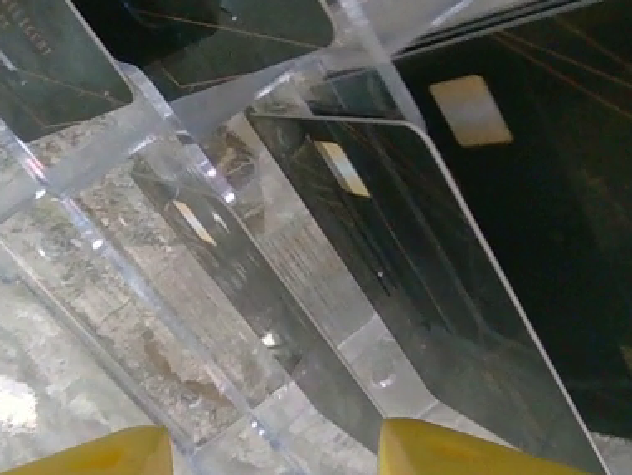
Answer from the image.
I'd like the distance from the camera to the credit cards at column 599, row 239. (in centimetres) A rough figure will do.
10
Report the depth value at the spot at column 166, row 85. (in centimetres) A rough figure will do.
11
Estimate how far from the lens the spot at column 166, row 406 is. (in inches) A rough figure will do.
8
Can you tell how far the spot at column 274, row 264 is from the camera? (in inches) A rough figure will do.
7
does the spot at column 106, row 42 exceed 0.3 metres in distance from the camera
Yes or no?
No.
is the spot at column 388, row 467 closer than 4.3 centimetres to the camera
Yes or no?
No.
